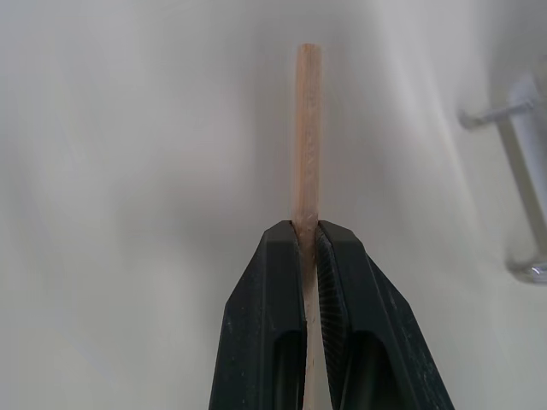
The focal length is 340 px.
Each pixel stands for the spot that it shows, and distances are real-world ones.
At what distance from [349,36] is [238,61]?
38 mm

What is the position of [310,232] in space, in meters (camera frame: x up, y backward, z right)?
(-0.007, -0.094, 0.010)

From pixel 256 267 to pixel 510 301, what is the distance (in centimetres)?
9.6

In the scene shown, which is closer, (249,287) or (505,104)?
(249,287)

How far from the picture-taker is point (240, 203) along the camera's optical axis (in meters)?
0.105

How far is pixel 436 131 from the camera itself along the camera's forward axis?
0.115m

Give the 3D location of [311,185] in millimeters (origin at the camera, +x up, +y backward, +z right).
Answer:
(6, -98, 11)

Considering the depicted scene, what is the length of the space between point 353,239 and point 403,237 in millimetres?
39

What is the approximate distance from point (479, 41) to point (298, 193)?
87mm

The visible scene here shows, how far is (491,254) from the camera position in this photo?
0.114 metres

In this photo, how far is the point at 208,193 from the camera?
0.348 ft

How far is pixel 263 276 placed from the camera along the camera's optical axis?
69 millimetres

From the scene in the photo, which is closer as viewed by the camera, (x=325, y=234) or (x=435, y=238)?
(x=325, y=234)

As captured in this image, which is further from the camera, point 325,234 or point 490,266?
point 490,266

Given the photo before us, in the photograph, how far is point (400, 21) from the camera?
4.54 inches

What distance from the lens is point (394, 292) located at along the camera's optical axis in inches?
2.69

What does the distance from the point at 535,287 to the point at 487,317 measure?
0.021m

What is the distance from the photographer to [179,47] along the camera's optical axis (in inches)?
4.22

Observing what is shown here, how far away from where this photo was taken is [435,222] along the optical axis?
11.3 centimetres

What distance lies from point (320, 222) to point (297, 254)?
0.062ft

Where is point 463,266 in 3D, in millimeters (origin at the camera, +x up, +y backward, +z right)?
(-19, -113, 64)
